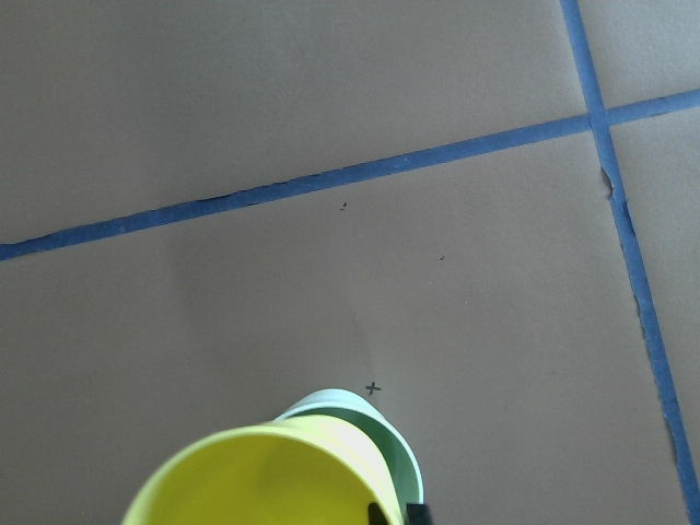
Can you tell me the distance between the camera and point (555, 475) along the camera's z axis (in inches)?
11.40

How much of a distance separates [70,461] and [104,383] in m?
0.047

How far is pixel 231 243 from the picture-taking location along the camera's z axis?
29.4 cm

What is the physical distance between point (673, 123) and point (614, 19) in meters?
0.072

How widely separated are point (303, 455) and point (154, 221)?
16.4 cm

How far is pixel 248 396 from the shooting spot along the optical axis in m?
0.289

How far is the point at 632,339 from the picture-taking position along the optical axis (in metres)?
0.294

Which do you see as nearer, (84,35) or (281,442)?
(281,442)

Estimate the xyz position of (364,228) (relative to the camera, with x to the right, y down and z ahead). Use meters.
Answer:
(0.008, -0.019, 0.295)

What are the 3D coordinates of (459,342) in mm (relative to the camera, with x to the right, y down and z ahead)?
(63, 47, 292)

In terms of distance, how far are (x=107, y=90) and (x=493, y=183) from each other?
9.20 inches

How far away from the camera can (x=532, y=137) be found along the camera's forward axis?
0.299 metres

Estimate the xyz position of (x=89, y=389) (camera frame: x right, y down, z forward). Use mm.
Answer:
(-150, 74, 288)

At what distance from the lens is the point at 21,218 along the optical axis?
29.3 centimetres

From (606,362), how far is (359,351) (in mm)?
143

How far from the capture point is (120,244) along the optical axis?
29.3 cm

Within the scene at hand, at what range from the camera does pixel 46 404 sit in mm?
288

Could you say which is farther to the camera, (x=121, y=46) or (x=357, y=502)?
(x=121, y=46)

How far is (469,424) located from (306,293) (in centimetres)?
12.0

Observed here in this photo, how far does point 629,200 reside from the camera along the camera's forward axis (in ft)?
0.977

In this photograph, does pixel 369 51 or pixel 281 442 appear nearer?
pixel 281 442
